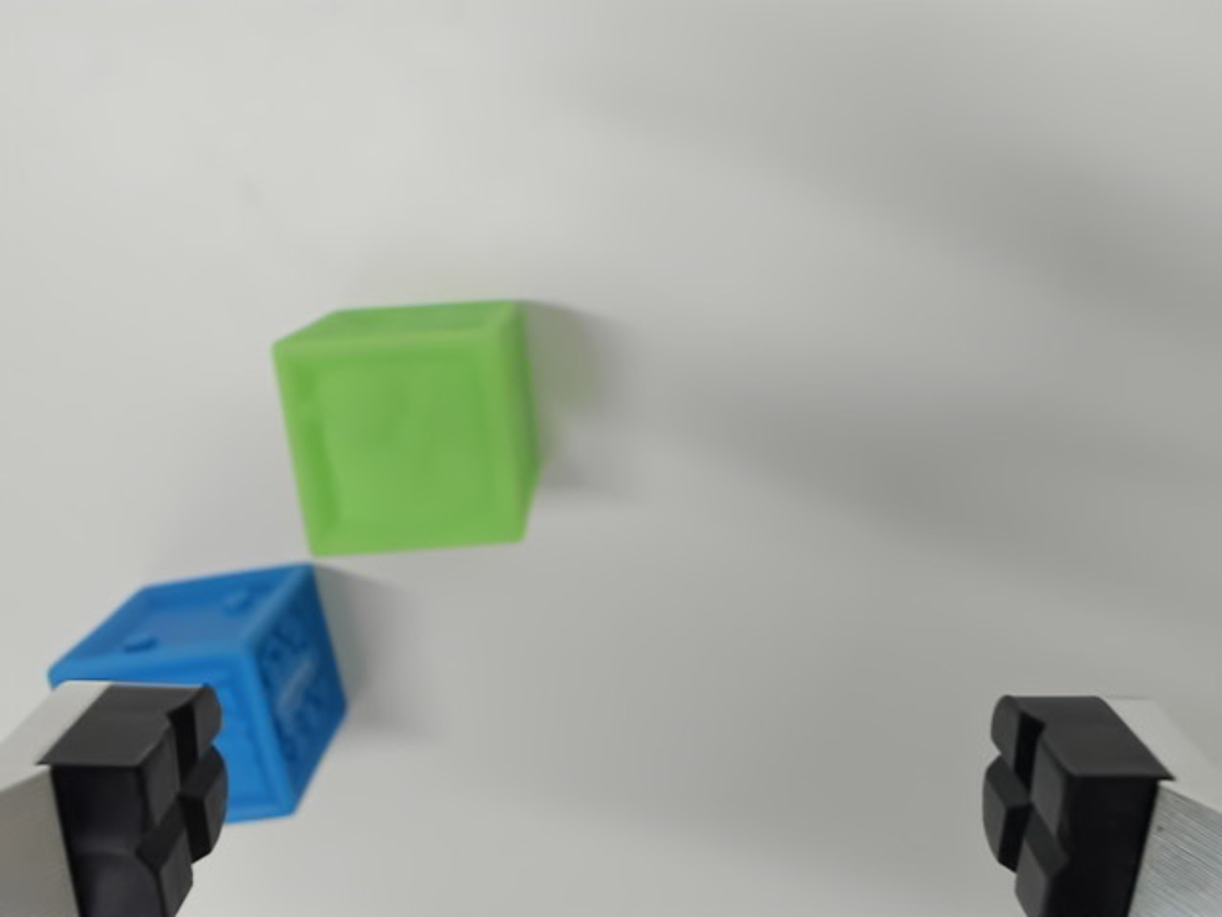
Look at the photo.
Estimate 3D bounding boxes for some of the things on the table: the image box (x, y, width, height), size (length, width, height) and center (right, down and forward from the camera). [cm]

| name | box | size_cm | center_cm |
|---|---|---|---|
| green cube block | [273, 302, 265, 252] | [5.6, 5.6, 5.1] | [-4.9, -1.2, 26.0] |
| blue cube block | [50, 565, 296, 256] | [5.5, 5.3, 5.0] | [-11.3, 6.6, 28.3] |

